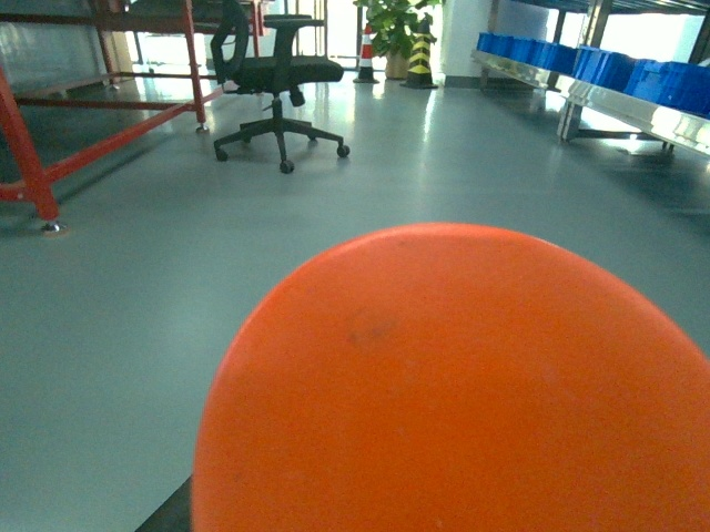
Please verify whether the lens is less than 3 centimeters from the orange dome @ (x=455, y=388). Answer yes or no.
No

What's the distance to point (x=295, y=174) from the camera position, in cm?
201.5 centimeters

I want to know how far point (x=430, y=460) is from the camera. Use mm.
68 millimeters

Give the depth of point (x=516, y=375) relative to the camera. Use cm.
7.4 centimeters

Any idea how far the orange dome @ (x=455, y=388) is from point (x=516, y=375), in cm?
1.1 centimeters

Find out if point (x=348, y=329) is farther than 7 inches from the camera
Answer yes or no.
No

